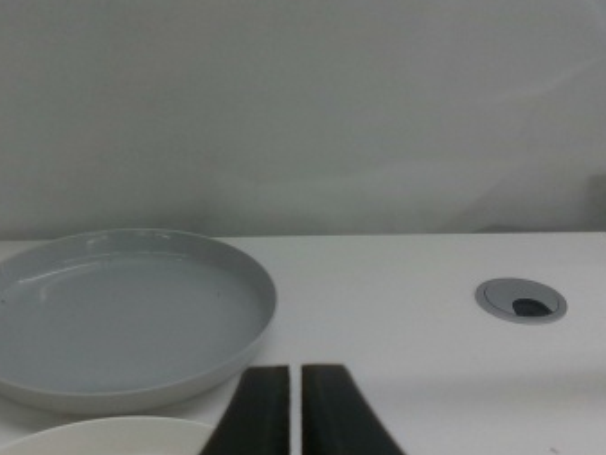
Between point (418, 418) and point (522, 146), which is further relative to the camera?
point (522, 146)

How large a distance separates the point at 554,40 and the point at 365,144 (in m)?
0.157

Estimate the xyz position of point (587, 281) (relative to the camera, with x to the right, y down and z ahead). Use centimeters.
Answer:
(19.5, 3.7, 57.1)

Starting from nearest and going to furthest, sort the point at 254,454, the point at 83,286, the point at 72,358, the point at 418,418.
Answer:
the point at 254,454 < the point at 418,418 < the point at 72,358 < the point at 83,286

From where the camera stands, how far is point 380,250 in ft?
1.955

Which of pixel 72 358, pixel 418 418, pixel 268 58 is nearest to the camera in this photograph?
pixel 418 418

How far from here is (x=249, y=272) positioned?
529mm

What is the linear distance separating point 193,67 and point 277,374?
0.479 meters

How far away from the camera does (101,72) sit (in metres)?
0.553

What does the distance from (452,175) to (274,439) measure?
1.844 feet

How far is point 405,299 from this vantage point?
52.9cm

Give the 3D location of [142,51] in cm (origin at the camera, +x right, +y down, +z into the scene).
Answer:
(-11.0, -12.1, 55.2)

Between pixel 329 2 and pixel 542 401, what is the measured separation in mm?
295

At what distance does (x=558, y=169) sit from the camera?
65.2 cm

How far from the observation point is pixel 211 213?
0.614m

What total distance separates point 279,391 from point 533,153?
1.877ft

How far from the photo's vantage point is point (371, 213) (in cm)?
63.9

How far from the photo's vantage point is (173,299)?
0.512 meters

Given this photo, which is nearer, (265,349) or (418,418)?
(418,418)

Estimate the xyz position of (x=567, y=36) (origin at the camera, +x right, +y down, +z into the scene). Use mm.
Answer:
(194, -140, 605)

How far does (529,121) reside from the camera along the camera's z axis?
629 mm

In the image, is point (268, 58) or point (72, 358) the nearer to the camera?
point (72, 358)

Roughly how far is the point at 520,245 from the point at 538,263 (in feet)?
0.102
